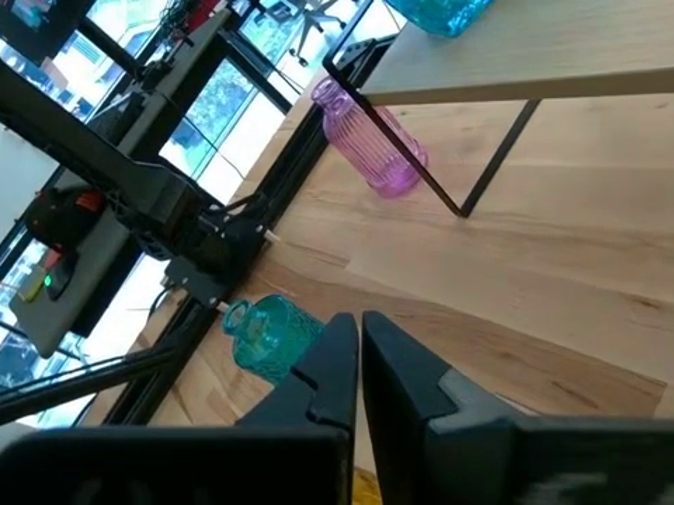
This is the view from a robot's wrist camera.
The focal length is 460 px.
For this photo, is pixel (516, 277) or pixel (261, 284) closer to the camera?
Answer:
pixel (516, 277)
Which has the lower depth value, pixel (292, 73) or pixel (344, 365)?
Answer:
pixel (344, 365)
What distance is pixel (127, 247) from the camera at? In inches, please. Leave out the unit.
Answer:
33.1
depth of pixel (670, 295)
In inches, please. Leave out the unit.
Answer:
10.2
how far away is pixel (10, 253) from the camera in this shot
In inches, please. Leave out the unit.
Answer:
101.5
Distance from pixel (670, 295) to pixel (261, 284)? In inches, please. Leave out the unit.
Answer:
15.7
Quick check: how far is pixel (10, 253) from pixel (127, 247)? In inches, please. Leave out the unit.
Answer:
91.3
